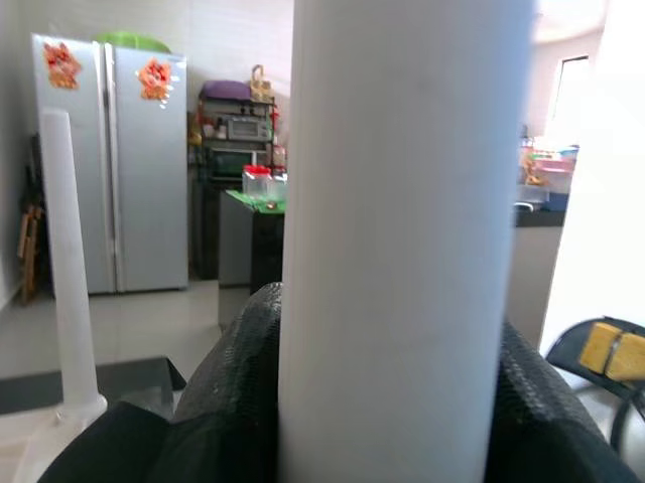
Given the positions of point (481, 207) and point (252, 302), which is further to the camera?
point (252, 302)

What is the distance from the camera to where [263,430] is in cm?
6.1

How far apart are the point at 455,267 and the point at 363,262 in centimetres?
1.2

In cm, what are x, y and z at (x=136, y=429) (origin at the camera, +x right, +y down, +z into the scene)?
(-2.9, 2.9, 6.2)

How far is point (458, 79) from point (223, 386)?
2.18 inches

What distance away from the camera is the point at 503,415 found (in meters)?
0.062

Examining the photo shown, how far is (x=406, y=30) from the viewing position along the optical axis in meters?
0.053

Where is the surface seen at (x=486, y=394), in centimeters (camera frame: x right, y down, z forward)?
(2.3, 2.2, 5.9)

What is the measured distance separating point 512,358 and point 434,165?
0.035 meters

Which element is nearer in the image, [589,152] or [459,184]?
[459,184]

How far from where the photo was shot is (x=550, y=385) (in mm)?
63

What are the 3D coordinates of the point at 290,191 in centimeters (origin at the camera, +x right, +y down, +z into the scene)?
(-0.5, -0.7, 6.1)

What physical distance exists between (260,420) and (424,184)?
0.042 metres

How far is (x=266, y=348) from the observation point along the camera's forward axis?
6.8 cm

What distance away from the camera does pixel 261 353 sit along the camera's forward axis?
0.220 ft

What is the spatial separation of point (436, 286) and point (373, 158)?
0.063ft

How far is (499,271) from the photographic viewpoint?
0.058m

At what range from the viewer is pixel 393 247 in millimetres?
55

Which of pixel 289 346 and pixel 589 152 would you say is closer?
pixel 289 346

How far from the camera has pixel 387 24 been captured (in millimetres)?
53

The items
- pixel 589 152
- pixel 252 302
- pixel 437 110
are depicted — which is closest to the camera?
pixel 437 110

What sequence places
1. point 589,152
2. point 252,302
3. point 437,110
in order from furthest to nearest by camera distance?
point 589,152
point 252,302
point 437,110
